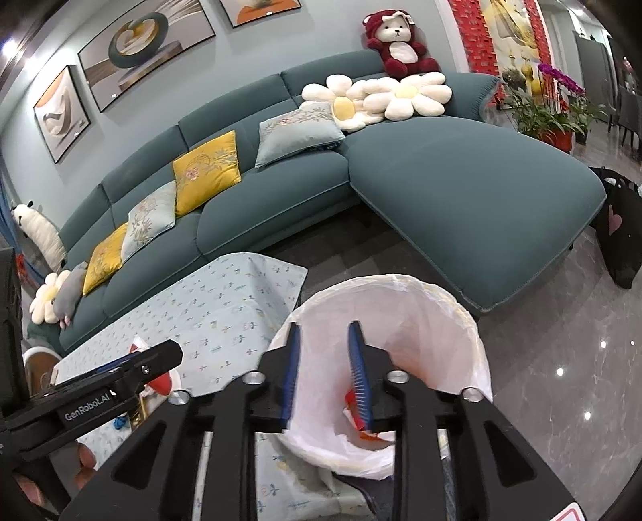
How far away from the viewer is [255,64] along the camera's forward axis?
116.4 cm

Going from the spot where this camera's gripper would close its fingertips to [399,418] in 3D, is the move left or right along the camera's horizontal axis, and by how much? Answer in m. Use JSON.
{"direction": "right", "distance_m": 0.022}

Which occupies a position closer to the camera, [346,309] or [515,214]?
[346,309]

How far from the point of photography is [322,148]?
3.438 ft

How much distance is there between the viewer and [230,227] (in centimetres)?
92.6

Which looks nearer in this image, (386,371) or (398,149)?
(386,371)

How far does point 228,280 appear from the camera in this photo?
0.494 m

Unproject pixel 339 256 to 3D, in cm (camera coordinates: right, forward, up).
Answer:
(7.4, 112.5, 5.9)

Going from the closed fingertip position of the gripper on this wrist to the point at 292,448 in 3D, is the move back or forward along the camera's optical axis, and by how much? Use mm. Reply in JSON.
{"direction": "forward", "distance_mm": 70}

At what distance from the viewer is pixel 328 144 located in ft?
3.315

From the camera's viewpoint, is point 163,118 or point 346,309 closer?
point 346,309

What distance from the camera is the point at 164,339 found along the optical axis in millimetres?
431

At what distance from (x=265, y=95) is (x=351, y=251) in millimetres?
1096

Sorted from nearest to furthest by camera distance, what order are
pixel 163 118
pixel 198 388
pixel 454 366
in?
pixel 454 366 → pixel 198 388 → pixel 163 118

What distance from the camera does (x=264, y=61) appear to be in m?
1.167

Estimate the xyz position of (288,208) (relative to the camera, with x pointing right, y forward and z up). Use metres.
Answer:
(-0.134, 0.945, 0.238)

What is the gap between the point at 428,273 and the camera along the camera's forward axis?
0.884 m

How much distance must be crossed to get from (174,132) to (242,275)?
1.351 metres

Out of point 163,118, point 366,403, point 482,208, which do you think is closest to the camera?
point 366,403

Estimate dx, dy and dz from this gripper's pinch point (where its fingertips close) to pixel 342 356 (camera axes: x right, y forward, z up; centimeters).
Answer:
(3.3, 28.3, -11.4)

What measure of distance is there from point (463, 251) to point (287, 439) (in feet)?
1.467

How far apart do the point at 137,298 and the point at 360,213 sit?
120.0 centimetres

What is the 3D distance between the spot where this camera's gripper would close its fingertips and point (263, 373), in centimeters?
5.3

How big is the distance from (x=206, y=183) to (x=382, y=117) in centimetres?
97.9

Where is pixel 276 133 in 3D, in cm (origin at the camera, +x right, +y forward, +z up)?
(-22.0, 103.9, 64.7)

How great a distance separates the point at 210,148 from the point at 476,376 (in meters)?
1.417

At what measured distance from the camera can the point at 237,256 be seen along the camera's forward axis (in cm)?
55.1
